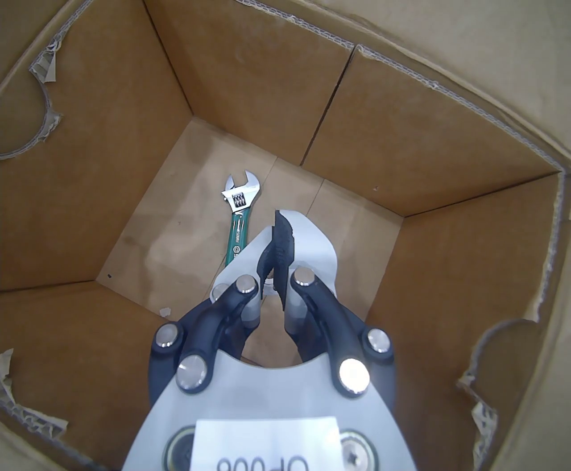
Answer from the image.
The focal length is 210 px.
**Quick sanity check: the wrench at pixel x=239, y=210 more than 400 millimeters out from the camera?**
Nope

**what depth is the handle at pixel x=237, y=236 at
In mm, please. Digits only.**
233

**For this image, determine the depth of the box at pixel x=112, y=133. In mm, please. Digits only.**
170

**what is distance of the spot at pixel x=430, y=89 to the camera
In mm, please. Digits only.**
108

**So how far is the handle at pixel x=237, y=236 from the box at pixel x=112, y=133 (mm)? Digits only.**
141

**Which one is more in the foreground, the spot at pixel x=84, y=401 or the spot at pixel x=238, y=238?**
spot at pixel x=84, y=401

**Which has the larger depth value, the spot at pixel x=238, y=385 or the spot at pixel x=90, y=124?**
spot at pixel x=90, y=124

